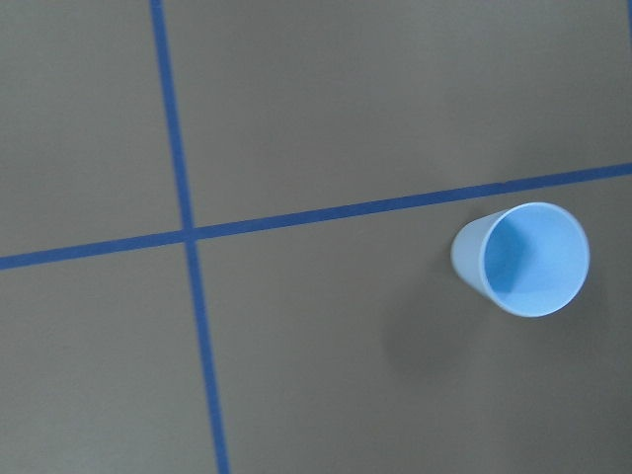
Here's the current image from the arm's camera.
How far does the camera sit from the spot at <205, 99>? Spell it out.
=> Thirty-seven centimetres
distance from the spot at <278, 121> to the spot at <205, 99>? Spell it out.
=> Six centimetres
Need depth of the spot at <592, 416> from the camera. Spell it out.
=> Forty-one centimetres
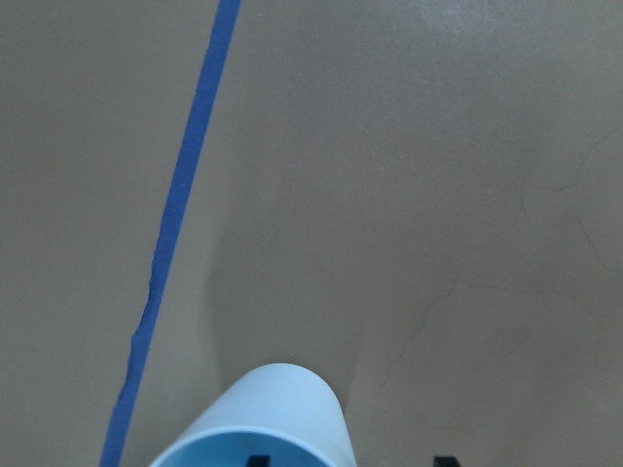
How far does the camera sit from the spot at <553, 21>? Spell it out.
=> Twenty centimetres
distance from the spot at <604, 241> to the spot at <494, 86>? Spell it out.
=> Nine centimetres
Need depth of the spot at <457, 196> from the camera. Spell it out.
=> Twenty-one centimetres
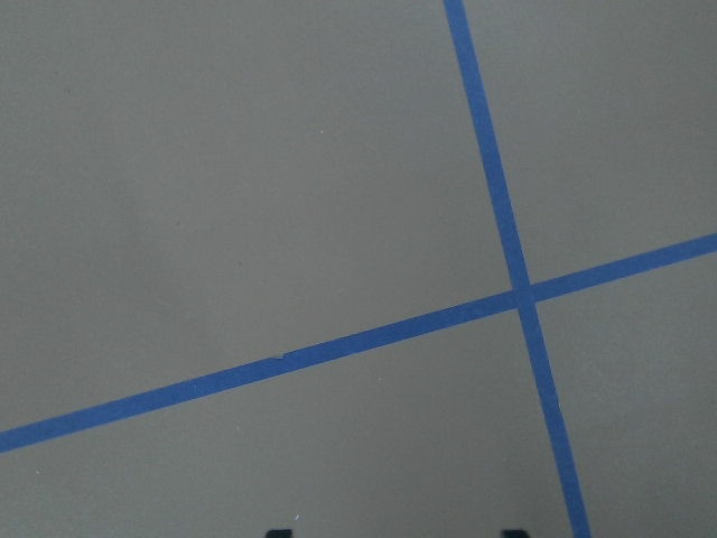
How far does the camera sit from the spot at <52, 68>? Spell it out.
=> Twenty-five centimetres
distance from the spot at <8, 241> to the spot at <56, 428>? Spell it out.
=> Ten centimetres
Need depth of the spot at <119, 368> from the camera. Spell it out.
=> Twenty-six centimetres
